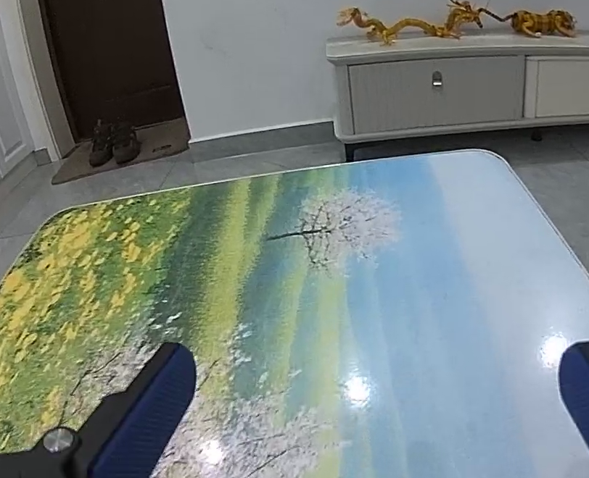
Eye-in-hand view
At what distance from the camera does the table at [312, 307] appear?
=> roughly 0.322m
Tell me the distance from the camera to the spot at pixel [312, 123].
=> roughly 1.667m
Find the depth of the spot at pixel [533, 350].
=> roughly 0.245m
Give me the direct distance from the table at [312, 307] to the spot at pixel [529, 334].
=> roughly 0.153m
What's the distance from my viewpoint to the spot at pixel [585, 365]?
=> roughly 0.081m
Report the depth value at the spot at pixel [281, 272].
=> roughly 0.362m
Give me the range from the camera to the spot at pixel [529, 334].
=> roughly 0.255m
